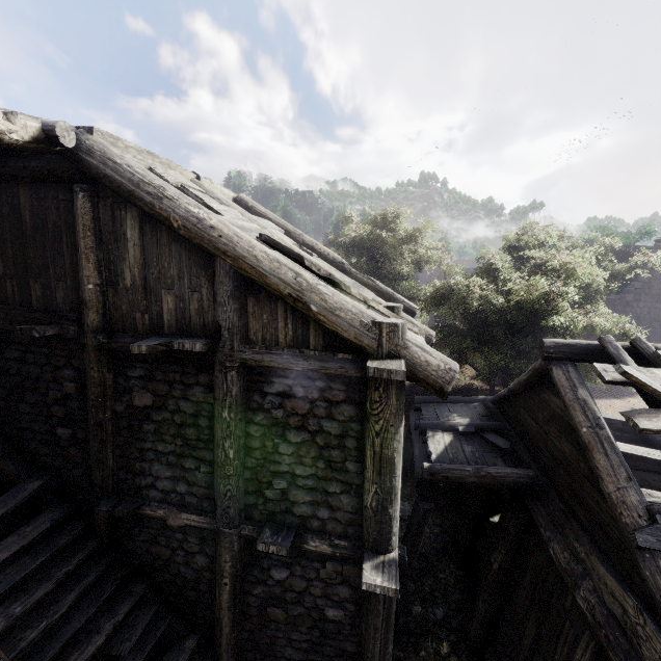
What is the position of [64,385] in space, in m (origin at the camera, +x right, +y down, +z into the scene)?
(-4.53, 0.93, 5.68)

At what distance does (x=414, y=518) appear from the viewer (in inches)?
301

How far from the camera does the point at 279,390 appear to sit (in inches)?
200

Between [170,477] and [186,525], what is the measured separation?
835 millimetres

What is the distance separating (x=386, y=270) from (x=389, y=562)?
15.3 metres

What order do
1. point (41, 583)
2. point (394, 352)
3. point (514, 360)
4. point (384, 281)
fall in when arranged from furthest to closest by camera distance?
1. point (384, 281)
2. point (514, 360)
3. point (41, 583)
4. point (394, 352)

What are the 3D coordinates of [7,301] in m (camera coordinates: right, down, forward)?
(-5.57, -0.49, 5.74)

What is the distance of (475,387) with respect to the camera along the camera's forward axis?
18.0 m

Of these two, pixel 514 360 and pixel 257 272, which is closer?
pixel 257 272

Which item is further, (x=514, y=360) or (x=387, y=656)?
(x=514, y=360)

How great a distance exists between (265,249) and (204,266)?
100 centimetres

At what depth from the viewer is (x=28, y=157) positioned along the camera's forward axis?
16.9ft

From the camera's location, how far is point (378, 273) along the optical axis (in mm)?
19484

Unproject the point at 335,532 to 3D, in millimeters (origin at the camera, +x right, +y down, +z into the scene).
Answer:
(74, 3144, 5172)

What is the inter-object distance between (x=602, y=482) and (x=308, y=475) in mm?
4287

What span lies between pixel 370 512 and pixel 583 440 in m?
3.60

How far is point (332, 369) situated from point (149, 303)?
312 cm

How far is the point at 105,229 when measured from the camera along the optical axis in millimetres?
5200

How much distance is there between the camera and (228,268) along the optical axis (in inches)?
191

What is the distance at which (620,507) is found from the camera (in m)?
4.46

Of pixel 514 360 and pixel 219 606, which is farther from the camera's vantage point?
pixel 514 360

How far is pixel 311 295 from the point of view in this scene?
4.65m

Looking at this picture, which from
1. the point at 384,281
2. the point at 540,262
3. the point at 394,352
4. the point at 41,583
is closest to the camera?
the point at 394,352
